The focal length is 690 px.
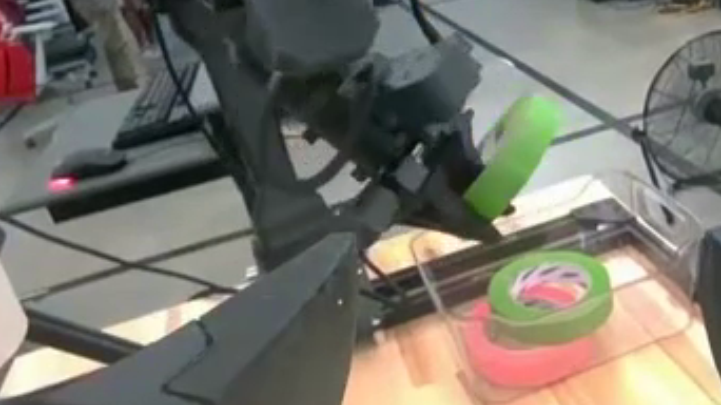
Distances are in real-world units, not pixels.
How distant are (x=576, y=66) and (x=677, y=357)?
11.508 feet

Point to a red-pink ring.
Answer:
(532, 365)

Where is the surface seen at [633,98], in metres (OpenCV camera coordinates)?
(1.367, -0.519, 3.245)

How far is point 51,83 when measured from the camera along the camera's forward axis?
520.9cm

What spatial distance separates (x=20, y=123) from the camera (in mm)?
5449

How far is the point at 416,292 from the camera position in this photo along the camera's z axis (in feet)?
2.558

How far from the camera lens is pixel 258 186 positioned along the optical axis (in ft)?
2.203

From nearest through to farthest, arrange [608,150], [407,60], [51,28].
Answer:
[407,60]
[608,150]
[51,28]

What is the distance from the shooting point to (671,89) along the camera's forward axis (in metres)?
2.225

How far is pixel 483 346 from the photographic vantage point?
2.115ft

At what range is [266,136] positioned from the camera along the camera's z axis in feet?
2.178

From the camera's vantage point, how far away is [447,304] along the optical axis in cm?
75.4

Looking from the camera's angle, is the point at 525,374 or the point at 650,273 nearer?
the point at 525,374

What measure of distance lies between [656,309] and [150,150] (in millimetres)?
936

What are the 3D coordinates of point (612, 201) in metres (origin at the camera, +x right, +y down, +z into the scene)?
(0.316, 0.000, 0.826)

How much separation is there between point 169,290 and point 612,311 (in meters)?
2.232

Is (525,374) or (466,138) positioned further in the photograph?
(525,374)

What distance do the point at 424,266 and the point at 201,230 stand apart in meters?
2.359

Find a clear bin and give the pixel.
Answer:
(612, 340)
